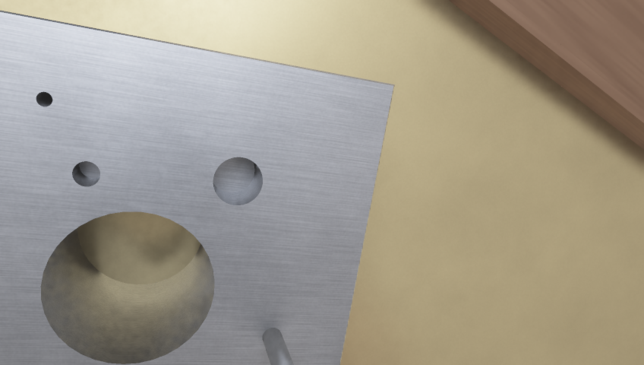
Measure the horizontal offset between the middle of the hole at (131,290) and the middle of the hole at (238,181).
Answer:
around 47 millimetres
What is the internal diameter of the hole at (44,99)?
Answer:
around 4 millimetres
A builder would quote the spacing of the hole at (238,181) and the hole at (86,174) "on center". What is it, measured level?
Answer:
around 44 millimetres
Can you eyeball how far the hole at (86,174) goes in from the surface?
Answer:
around 12 millimetres
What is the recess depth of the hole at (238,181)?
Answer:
around 17 millimetres
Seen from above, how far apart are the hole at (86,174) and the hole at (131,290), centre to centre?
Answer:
around 38 millimetres
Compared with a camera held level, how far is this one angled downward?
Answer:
around 69°
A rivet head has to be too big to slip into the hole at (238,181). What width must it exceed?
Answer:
around 16 millimetres
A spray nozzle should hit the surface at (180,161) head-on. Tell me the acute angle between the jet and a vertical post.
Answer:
around 0°
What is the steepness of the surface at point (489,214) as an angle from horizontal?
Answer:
around 0°
